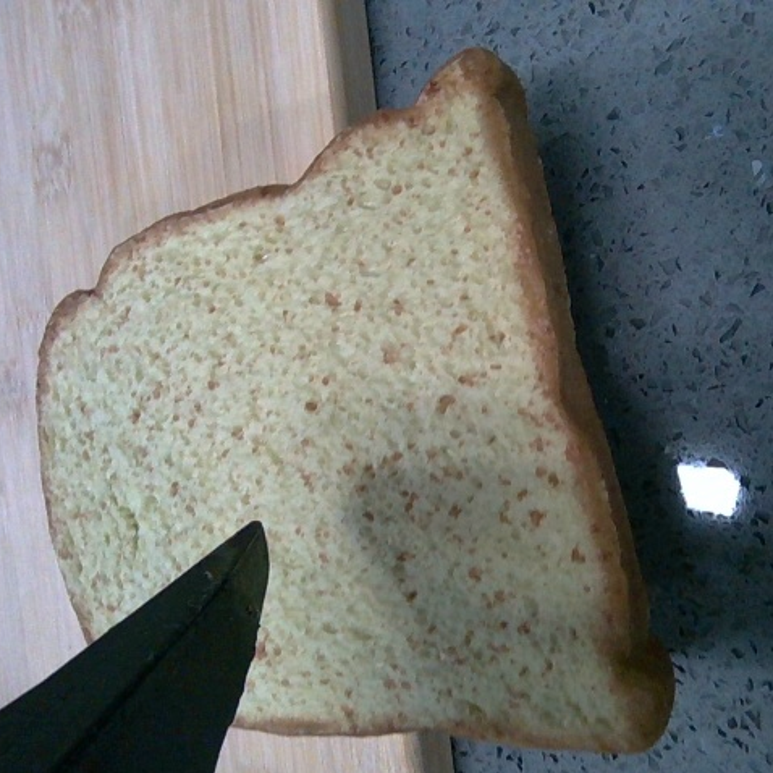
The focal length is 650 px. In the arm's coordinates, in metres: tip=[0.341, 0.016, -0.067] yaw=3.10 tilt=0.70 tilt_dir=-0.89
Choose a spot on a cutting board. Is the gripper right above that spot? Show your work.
Cutting board: pixel (104, 117)
Going straight down, the gripper lands at: (516, 540)
Error right in the picture ≈ -0.123 m
Error up in the picture ≈ 0.091 m
Picture right, in the arm's axes = (cos(yaw), sin(yaw)) = (cos(3.10), sin(3.10)) = (-0.999, 0.042)
Picture up, in the arm's axes = (-sin(yaw), cos(yaw)) = (-0.042, -0.999)
Move = error right × picture right + error up × picture up = -0.123 × (-0.999, 0.042) + 0.091 × (-0.042, -0.999) = (0.119, -0.096) m
Target = tip + move = (0.341, 0.016) + (0.119, -0.096) = (0.460, -0.080) m
Length of the move = √(0.119² + (-0.096)²) = 0.153 m
Lined up (within 0.02 m)? 0.153 ≥ 0.02, so no
